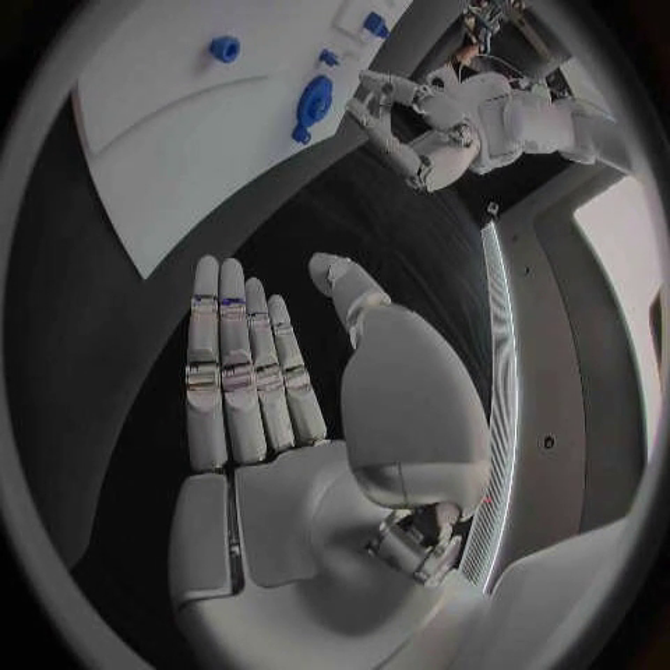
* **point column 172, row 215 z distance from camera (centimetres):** 12.0
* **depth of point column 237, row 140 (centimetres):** 13.5
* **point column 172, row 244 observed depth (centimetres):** 13.9
